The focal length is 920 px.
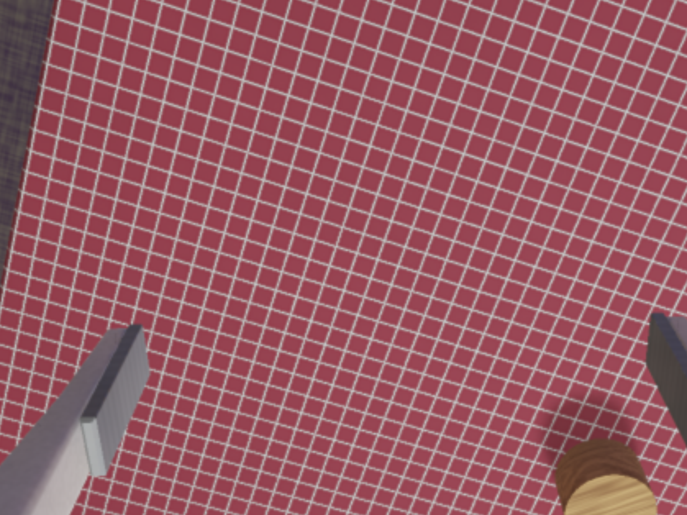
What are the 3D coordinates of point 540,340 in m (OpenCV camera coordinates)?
(0.078, 0.033, 0.362)

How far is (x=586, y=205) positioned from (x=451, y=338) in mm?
74

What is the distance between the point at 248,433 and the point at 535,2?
0.21 m

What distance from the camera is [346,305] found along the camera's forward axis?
0.36m

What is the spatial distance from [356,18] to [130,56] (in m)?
0.08

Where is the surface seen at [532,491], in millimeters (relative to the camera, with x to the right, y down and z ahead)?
(81, 100, 390)

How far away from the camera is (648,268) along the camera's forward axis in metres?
0.35

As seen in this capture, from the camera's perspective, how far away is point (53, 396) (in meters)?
0.38

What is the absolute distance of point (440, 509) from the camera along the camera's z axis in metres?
0.40

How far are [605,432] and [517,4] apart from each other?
0.18 m

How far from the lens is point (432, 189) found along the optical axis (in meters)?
0.34

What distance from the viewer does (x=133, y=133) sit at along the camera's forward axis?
1.114 ft

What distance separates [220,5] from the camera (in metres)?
0.32

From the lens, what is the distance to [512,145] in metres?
0.33

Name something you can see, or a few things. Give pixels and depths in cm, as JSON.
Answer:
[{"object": "cylinder", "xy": [605, 494], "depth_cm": 35.9}]
